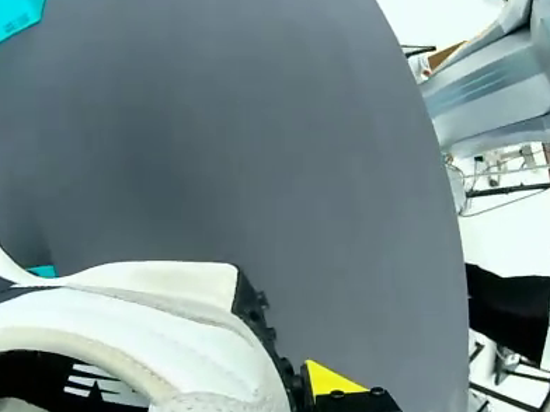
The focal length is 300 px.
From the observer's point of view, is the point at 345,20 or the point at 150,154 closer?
the point at 150,154

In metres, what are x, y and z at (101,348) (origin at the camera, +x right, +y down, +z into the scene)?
(-0.045, 0.035, 0.060)

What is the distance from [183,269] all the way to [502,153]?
220.3cm

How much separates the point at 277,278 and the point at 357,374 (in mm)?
213

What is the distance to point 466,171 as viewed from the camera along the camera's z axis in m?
1.559

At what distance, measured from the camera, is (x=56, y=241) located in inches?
11.95

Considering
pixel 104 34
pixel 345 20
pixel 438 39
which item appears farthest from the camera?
pixel 438 39

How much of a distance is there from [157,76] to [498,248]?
205.0 cm

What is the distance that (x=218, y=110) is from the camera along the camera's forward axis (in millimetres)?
387

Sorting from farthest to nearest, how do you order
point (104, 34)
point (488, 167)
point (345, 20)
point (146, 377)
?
point (488, 167) > point (345, 20) > point (104, 34) > point (146, 377)

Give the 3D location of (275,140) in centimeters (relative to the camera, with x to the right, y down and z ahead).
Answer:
(0.1, -9.1, 40.5)

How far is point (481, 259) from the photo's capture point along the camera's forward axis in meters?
1.469

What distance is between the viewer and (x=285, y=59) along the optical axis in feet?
1.403

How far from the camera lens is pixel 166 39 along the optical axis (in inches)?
14.86

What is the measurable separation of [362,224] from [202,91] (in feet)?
0.986

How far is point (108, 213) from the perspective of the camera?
329 mm

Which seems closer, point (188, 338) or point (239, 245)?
point (188, 338)

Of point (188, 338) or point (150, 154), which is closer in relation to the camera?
point (188, 338)

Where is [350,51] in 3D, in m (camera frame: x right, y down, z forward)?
(0.130, -0.282, 0.469)

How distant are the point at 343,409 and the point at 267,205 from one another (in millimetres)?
326

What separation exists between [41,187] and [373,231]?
48.3cm

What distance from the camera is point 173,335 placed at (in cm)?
7.0

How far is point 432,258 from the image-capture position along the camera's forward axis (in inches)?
18.49
